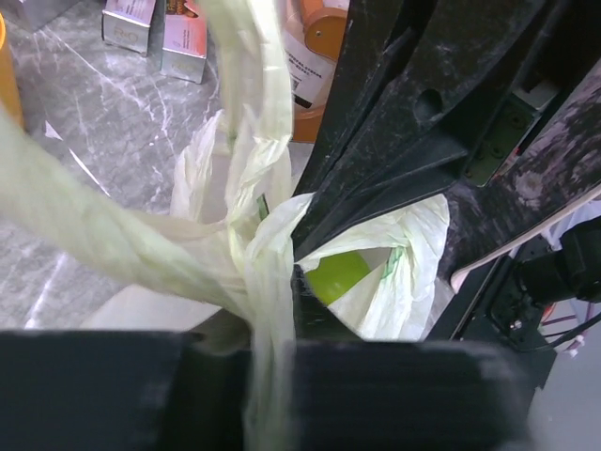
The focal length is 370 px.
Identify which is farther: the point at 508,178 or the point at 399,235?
the point at 508,178

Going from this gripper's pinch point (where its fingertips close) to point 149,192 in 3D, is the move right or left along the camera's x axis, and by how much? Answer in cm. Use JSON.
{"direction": "left", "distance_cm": 14.4}

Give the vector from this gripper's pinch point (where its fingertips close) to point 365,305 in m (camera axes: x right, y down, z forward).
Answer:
(0.044, 0.027, 0.061)

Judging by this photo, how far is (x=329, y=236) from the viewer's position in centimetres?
14.5

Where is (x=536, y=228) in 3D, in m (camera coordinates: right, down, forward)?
(0.232, 0.001, 0.356)

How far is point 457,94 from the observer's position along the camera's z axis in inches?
3.61

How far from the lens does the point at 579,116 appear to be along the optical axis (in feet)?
1.05

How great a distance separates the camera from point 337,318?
90 millimetres

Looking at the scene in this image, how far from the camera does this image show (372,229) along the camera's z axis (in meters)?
0.19

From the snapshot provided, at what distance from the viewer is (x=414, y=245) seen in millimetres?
213

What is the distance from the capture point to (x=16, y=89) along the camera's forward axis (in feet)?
0.96

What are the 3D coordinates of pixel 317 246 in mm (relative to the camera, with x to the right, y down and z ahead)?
(7, 7, 146)

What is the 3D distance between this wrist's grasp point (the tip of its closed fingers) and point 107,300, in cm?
23.3

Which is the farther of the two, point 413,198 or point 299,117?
point 299,117

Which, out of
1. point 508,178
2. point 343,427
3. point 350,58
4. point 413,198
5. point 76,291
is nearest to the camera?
point 343,427

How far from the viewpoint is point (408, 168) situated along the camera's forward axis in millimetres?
130

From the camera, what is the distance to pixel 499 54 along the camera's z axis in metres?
0.08

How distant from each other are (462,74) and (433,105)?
1.2 cm

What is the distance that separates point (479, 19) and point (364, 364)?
0.272 feet

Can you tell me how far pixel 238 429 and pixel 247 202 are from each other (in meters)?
0.08

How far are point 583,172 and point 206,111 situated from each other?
0.39 meters

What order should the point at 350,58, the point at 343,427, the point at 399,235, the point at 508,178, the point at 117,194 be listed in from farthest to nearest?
the point at 508,178 → the point at 117,194 → the point at 399,235 → the point at 350,58 → the point at 343,427

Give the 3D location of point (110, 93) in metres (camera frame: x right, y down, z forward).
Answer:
(-0.204, -0.145, 0.394)

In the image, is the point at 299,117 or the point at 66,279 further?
the point at 299,117

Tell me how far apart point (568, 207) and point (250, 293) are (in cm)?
34.4

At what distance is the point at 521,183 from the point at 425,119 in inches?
13.18

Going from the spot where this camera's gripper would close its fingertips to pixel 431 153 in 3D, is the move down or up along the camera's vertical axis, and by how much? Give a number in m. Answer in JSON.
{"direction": "up", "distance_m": 0.044}
